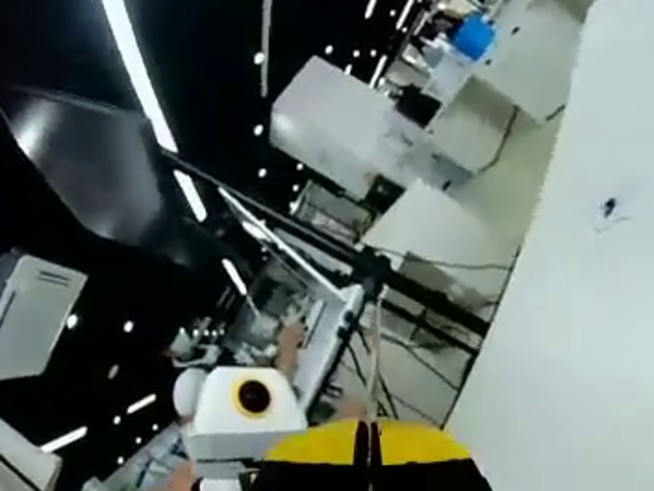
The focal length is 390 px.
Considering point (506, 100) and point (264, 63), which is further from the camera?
point (264, 63)

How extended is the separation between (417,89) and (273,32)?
5.754 feet

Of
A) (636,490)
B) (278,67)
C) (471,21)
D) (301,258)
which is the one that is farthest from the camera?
(278,67)

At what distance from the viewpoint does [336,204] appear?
5.496m

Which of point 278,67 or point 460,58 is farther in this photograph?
point 278,67

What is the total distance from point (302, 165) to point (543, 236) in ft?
17.495

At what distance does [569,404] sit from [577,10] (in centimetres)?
308.9

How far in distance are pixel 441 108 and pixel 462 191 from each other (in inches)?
46.01

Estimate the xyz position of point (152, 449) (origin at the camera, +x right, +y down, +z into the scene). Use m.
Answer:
(-2.570, 2.877, 4.679)

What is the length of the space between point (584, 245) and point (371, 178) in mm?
4610

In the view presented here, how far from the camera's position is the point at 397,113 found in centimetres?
388.4

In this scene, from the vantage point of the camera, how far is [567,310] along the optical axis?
0.359 metres

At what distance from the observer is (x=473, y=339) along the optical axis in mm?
2022

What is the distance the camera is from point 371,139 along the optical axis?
4626 millimetres

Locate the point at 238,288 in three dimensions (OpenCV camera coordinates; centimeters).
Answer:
(-116.7, 55.1, 502.3)

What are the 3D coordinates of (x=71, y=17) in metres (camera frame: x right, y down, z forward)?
(-1.559, -1.332, 1.660)

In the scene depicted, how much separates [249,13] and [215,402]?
153.43 inches

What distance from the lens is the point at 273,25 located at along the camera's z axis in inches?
150.00

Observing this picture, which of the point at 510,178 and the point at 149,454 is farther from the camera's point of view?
the point at 149,454

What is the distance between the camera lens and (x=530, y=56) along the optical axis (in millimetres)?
2295

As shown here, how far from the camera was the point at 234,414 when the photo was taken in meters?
0.226

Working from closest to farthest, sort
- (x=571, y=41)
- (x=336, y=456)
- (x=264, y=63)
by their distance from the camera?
1. (x=336, y=456)
2. (x=571, y=41)
3. (x=264, y=63)

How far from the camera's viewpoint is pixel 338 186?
5.447 metres
